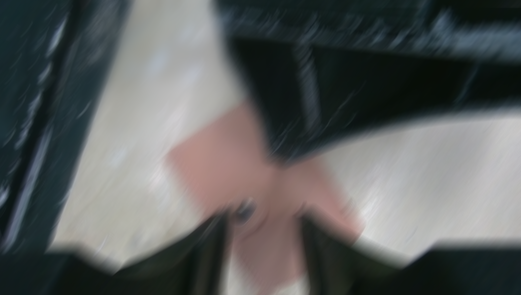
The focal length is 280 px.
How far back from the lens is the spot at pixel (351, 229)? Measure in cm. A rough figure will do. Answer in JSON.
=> {"estimate_cm": 17}
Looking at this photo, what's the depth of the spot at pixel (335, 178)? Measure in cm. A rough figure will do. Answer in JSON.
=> {"estimate_cm": 18}
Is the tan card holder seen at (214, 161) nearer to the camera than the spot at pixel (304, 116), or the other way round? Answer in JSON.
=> {"estimate": "spot at pixel (304, 116)"}
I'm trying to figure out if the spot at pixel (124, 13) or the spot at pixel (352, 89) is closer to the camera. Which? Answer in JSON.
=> {"estimate": "spot at pixel (352, 89)"}
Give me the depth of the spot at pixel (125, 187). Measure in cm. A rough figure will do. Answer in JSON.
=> {"estimate_cm": 19}
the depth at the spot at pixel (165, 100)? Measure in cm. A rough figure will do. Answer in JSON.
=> {"estimate_cm": 19}
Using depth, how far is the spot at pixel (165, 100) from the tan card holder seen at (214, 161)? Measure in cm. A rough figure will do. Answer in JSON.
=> {"estimate_cm": 5}
